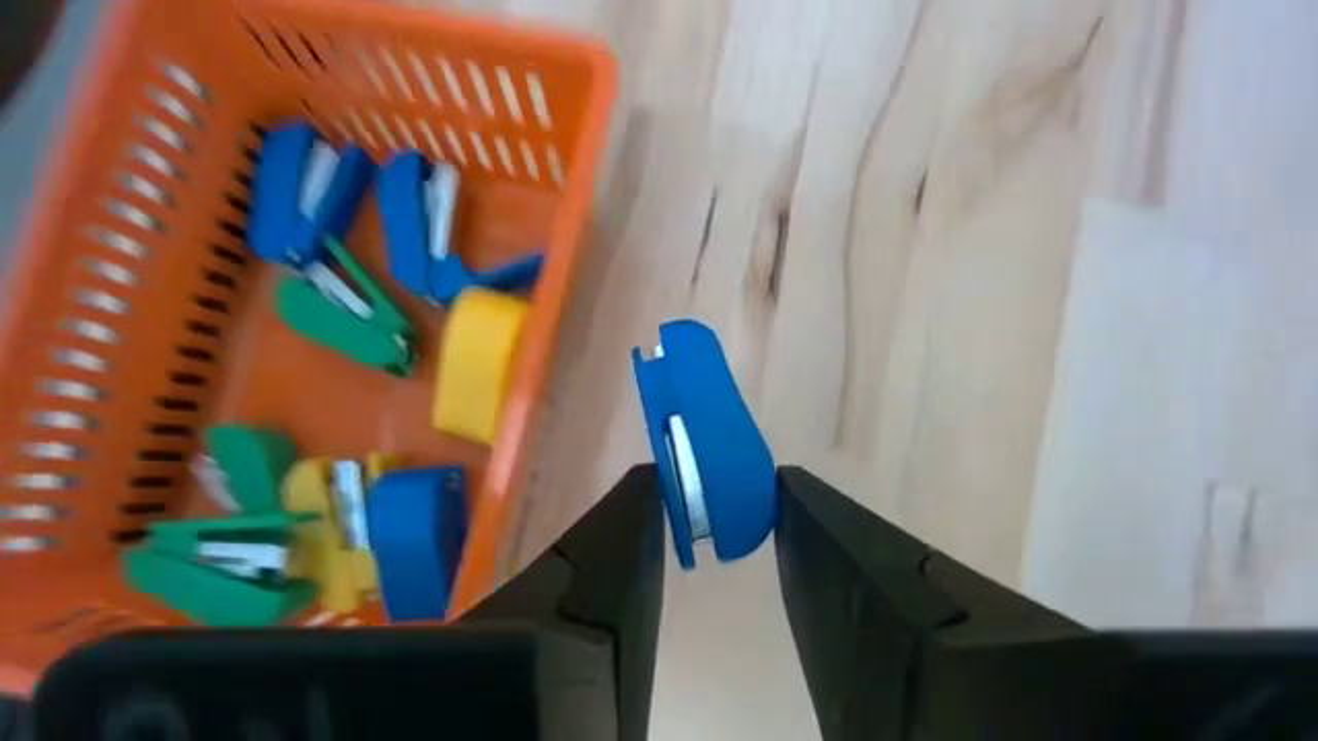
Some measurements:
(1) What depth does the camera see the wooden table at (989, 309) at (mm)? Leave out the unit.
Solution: 183
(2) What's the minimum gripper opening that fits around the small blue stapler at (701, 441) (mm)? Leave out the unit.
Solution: 17
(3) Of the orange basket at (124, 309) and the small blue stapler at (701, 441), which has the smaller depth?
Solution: small blue stapler
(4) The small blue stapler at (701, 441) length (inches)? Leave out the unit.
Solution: 1.6
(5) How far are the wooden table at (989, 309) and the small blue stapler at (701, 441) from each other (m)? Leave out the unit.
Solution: 0.117
